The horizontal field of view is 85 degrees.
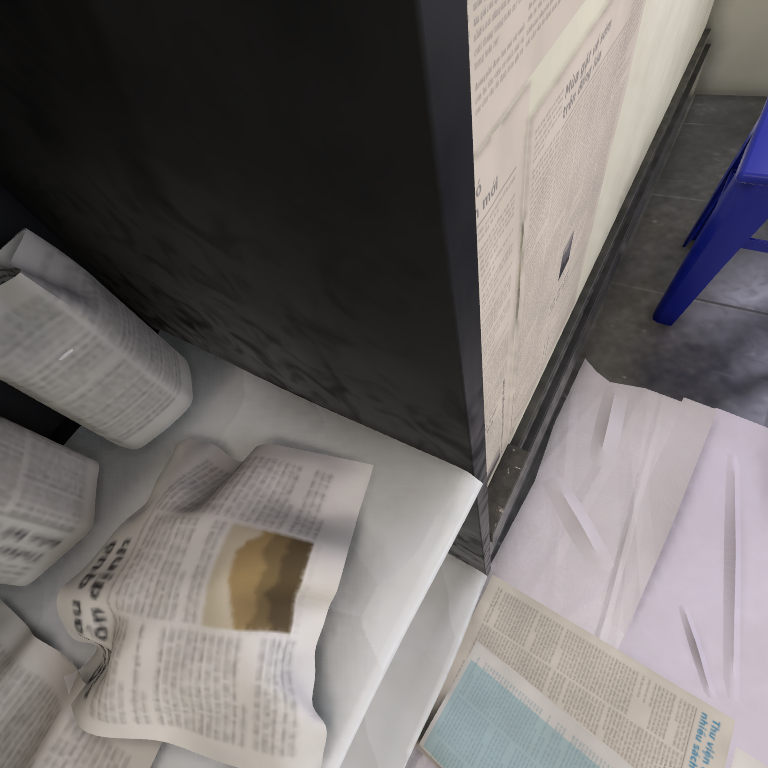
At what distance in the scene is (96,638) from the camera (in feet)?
0.724

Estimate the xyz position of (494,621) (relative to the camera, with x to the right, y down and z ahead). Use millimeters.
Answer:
(162, 349, 614)

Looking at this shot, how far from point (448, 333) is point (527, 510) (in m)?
0.627

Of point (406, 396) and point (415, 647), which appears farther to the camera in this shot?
point (415, 647)

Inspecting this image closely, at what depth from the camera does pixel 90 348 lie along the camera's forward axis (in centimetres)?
25.2

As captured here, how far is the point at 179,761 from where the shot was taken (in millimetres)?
210

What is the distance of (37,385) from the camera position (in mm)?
243

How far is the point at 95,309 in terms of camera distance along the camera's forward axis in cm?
25.4

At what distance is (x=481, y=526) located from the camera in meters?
0.366

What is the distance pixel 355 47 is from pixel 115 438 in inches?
12.23

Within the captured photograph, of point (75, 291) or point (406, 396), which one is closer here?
point (406, 396)

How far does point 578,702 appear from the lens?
547 mm

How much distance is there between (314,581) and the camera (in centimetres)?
21.0

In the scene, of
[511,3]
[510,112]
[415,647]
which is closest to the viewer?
[511,3]

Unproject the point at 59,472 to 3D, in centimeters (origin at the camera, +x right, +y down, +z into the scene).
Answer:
(-21.7, 5.9, 28.0)

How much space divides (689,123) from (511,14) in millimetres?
1315

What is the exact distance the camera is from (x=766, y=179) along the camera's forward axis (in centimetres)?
55.8

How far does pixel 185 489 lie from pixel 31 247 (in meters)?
0.165

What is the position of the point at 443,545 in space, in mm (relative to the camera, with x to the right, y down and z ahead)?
(34, 91, 235)

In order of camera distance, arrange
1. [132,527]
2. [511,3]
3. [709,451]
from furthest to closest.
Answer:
[709,451]
[132,527]
[511,3]

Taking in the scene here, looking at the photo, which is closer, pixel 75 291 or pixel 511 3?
pixel 511 3

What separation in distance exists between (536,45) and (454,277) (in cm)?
15.7

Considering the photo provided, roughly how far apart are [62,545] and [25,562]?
20 mm
